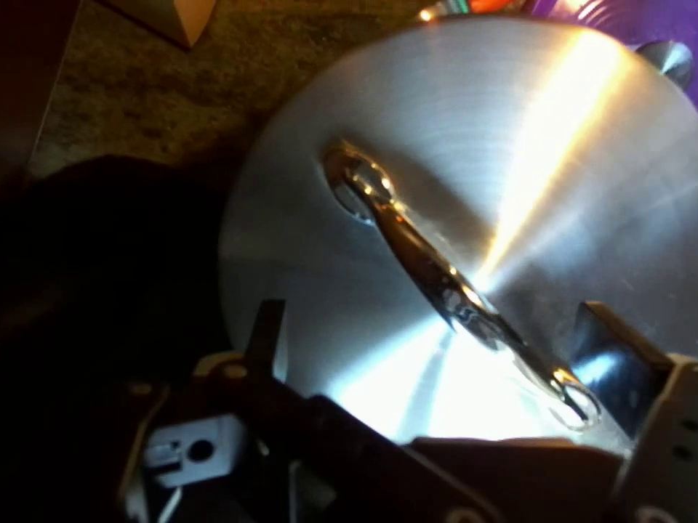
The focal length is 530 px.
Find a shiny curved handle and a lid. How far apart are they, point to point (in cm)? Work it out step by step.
Shiny curved handle: at (356, 176), depth ≈ 17.6 cm
Lid: at (537, 144), depth ≈ 17.3 cm
Gap in the image plane ≈ 5.9 cm
Depth gap = 17.6 - 17.3 = 0.3 cm
Total distance = sqrt(gap in the image plane^2 + depth gap^2) = sqrt(5.9^2 + 0.3^2) = 5.9 cm
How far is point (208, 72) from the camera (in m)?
0.499
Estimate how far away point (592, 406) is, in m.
0.196
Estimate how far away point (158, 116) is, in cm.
51.7
